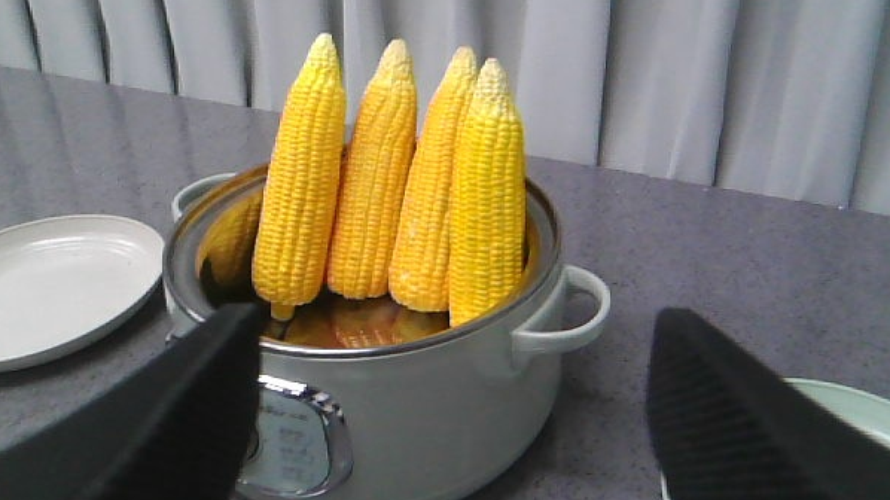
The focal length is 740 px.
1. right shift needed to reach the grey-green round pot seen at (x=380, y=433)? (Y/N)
N
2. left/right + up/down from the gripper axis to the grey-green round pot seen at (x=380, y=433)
0.038 m to the left, 0.180 m down
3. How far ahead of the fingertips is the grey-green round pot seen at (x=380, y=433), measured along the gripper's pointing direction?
0.195 m
